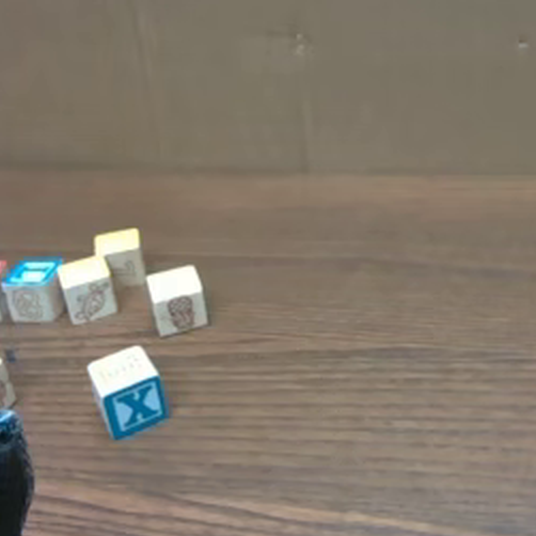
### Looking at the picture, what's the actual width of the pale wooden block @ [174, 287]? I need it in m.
Around 0.032 metres, I'd say.

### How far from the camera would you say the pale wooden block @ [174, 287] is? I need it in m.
About 0.429 metres.

